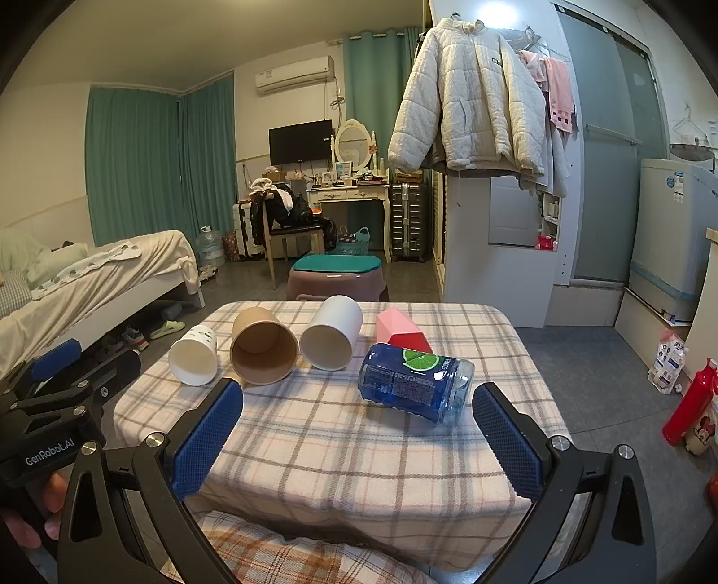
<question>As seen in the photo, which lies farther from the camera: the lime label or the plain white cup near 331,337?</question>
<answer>The plain white cup</answer>
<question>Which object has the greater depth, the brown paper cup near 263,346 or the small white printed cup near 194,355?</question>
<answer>The brown paper cup</answer>
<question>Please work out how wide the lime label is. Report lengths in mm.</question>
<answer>~60 millimetres</answer>
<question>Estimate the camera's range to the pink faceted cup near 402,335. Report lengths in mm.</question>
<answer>~318 millimetres</answer>
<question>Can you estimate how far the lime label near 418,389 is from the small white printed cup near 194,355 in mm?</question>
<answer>~286 millimetres</answer>
